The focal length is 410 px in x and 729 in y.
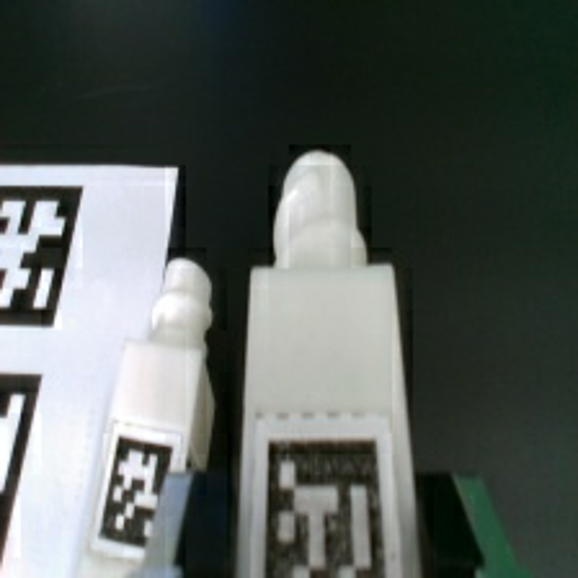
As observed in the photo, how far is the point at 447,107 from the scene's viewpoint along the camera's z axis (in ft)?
0.75

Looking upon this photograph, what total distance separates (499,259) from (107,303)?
0.19 m

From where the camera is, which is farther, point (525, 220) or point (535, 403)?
point (525, 220)

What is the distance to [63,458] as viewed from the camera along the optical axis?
172mm

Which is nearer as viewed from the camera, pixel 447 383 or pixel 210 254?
pixel 447 383

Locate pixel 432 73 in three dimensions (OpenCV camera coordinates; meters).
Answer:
(0.081, -0.069, 0.238)

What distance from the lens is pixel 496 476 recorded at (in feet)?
0.55

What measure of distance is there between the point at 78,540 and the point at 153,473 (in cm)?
4.8

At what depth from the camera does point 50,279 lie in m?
0.20

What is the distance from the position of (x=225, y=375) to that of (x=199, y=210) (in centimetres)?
5.6

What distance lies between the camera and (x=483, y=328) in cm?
18.7

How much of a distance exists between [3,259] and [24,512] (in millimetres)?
79

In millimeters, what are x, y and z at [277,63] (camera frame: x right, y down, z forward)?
(-9, -75, 244)

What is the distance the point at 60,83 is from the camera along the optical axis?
243mm

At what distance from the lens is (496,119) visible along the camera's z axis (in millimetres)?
226

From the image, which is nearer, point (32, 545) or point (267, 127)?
point (32, 545)

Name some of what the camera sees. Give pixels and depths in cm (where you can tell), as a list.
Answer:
- leg (323,362)
- marker board (65,310): 19.4 cm

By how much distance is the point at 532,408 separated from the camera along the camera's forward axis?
0.574ft
